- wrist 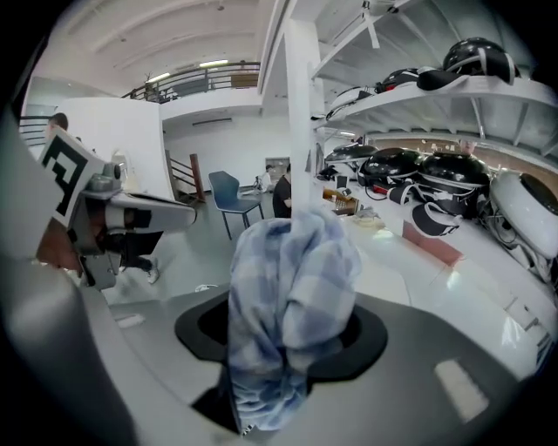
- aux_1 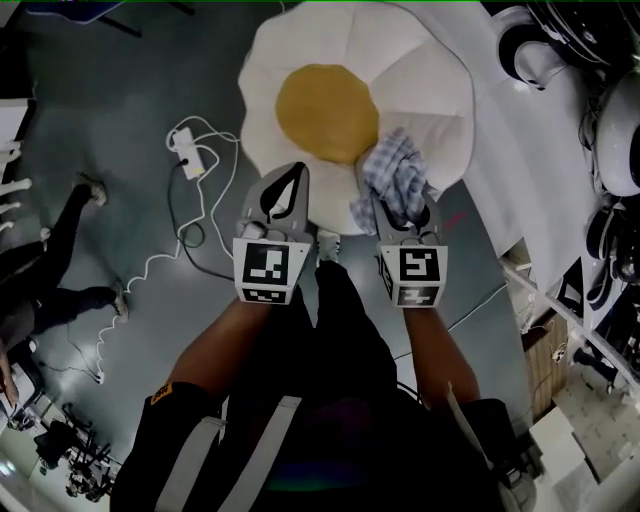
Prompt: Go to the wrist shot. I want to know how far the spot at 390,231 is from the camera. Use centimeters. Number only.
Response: 94.8

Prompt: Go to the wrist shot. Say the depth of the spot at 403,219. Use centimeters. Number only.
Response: 36.2

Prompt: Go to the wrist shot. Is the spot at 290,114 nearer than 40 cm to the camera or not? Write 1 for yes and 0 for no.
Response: 0

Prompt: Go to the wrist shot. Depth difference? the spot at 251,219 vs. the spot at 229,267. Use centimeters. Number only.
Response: 94.5

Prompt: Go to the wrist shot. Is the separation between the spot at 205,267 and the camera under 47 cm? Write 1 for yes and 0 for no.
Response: 0

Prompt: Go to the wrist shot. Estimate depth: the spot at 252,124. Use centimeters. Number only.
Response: 347.0

